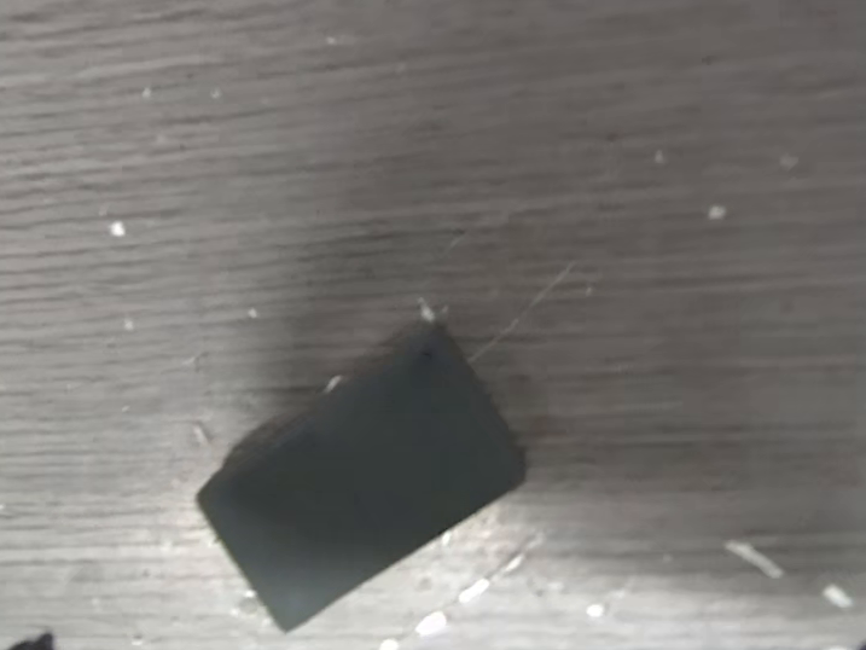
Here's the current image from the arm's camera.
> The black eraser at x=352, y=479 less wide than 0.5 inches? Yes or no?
No
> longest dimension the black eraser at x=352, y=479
4.4 centimeters
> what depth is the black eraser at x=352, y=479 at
11.7 centimeters
